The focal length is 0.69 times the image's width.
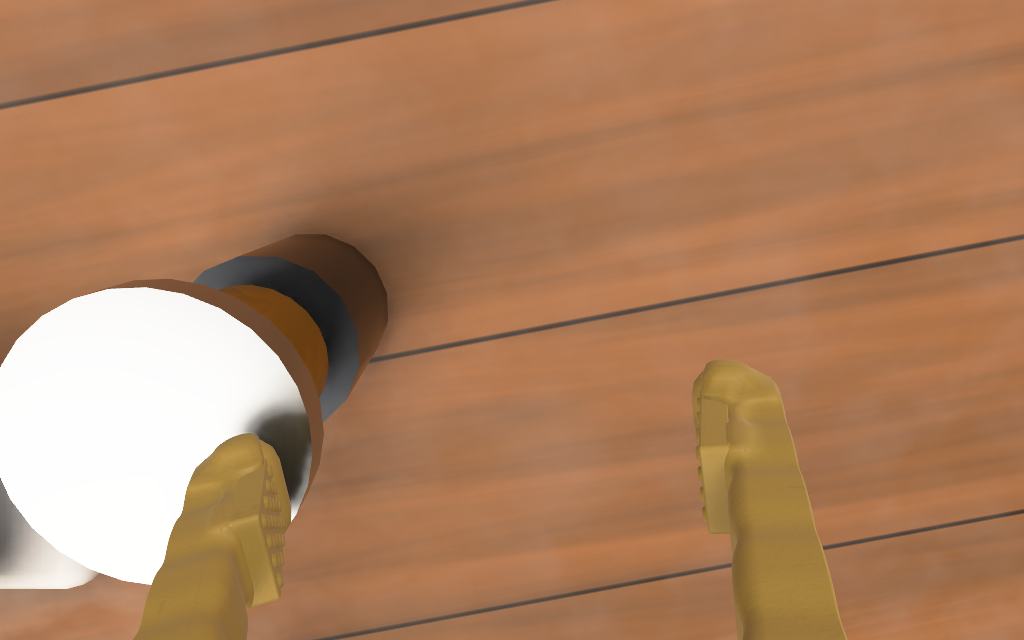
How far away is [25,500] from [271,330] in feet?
0.237

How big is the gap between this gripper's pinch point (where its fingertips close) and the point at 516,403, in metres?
0.172

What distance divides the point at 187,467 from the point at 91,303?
44 millimetres

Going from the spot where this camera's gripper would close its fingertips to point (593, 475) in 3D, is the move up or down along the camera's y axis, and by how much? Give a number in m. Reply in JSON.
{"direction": "down", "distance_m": 0.046}

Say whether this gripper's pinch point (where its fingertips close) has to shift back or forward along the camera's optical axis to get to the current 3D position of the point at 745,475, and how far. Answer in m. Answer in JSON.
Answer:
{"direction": "back", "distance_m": 0.051}

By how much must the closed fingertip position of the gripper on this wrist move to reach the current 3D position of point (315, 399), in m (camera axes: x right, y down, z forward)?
(-0.044, -0.010, 0.009)

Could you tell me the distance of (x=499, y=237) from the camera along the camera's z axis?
325mm

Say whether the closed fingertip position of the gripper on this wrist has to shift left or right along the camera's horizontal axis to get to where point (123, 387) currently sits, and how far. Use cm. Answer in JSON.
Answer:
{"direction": "left", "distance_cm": 8.6}

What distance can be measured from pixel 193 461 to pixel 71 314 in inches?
1.72

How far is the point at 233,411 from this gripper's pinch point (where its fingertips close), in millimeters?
61

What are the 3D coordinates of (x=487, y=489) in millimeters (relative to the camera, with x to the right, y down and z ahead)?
(-12, 83, 352)

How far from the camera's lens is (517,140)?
12.42 inches

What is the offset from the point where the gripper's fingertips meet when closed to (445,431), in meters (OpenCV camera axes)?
(-0.026, 0.024, 0.174)

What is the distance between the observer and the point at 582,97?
31.2cm

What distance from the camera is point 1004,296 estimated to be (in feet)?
1.106

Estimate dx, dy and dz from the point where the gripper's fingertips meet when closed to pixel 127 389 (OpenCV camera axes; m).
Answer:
(-0.085, -0.013, -0.002)

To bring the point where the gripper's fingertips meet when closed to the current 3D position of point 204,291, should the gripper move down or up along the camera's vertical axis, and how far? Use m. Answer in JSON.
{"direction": "up", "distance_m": 0.036}

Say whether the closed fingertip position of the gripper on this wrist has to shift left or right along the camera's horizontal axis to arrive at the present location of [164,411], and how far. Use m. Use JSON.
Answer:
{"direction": "left", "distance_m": 0.077}

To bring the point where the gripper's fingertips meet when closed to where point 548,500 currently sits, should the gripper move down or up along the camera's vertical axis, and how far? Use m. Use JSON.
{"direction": "down", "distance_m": 0.059}

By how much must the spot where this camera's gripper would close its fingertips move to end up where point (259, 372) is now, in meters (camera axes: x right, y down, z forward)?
(-0.054, -0.017, -0.002)
